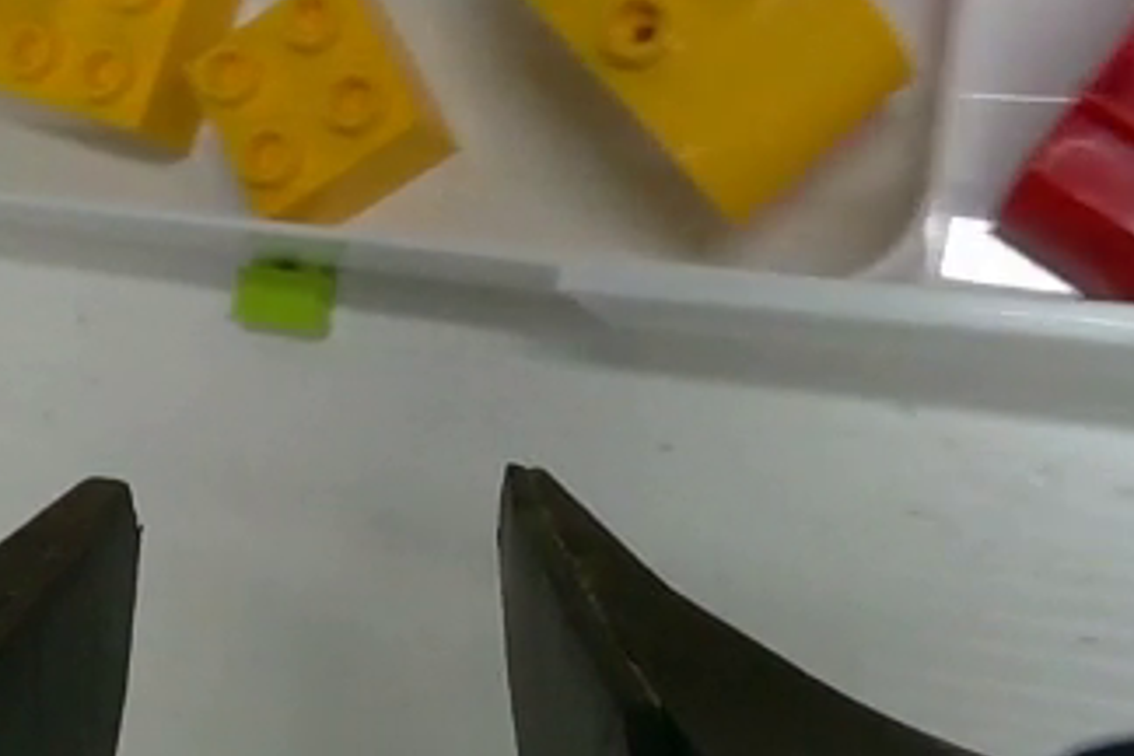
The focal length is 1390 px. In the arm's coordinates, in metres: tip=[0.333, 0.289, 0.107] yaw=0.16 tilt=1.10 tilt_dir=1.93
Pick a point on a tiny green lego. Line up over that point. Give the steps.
Tiny green lego: pixel (285, 292)
Where the gripper would land: (519, 529)
Gap right in the image: about -0.037 m
Gap up in the image: about 0.040 m
Image right, in the arm's axes = (cos(yaw), sin(yaw)) = (cos(0.16), sin(0.16)) = (0.987, 0.159)
Image up, in the arm's axes = (-sin(yaw), cos(yaw)) = (-0.159, 0.987)
Move = gap right * image right + gap up * image up = -0.037 * (0.987, 0.159) + 0.040 * (-0.159, 0.987) = (-0.043, 0.034) m
New position = tip + move = (0.333, 0.289) + (-0.043, 0.034) = (0.290, 0.323) m
Distance to move = sqrt((-0.043)^2 + 0.034^2) = 0.055 m
Lined up before moving (within 0.02 m)? 0.055 >= 0.02, so no
